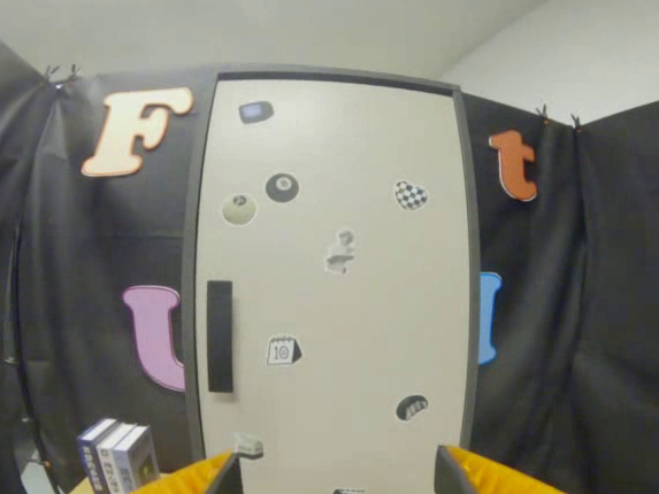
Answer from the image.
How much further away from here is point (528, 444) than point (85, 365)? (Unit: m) Point (528, 444) sits 0.211 metres further back.
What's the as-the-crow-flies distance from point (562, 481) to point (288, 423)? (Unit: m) Around 1.229 metres.
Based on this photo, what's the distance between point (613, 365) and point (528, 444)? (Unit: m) About 0.431 metres.
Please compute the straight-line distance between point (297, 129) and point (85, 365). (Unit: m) It comes to 0.832 metres.
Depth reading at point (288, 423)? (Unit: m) About 0.423 metres.
